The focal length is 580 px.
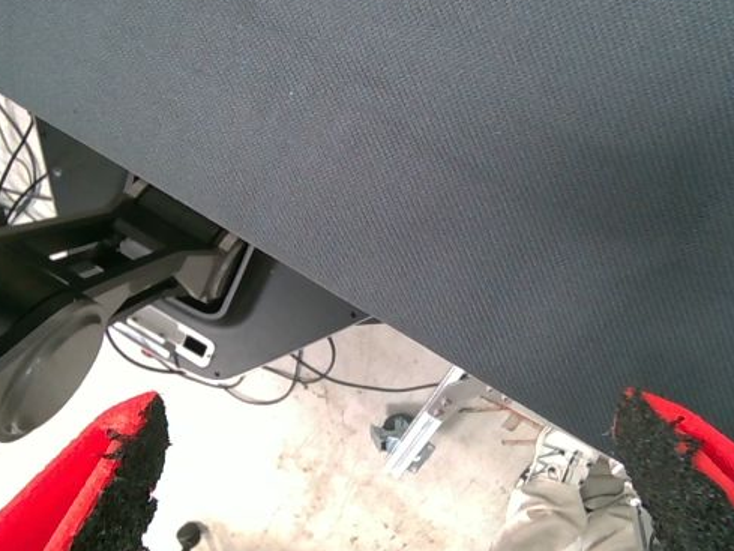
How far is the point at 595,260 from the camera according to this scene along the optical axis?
126 mm

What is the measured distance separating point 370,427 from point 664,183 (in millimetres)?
1236

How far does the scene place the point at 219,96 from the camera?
13.3 cm

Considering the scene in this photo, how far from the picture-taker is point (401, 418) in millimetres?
1243

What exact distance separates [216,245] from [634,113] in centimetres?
68.9

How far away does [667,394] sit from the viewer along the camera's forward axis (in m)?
0.133

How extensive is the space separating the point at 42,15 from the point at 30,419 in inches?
15.65

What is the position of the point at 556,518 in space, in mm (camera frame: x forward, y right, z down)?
(1109, 358, 462)

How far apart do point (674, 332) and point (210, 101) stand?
0.116 metres

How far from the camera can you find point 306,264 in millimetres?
145

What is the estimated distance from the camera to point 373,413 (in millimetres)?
1281

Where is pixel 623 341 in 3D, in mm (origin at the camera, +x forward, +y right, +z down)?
(131, 57, 15)

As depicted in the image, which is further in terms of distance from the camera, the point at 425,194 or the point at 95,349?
the point at 95,349

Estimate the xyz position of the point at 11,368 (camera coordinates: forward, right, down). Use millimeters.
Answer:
(385, -245, 64)

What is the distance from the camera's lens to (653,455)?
0.284 ft

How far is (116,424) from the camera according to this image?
3.16 inches

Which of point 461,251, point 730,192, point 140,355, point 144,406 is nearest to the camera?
point 144,406

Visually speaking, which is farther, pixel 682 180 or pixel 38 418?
pixel 38 418

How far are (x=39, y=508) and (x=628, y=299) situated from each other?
115mm

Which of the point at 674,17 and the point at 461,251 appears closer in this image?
the point at 674,17

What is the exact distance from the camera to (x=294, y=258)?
14.5cm

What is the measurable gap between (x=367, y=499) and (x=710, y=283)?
1390 millimetres

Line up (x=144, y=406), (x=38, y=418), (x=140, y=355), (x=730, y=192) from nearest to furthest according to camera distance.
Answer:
(x=144, y=406) < (x=730, y=192) < (x=38, y=418) < (x=140, y=355)
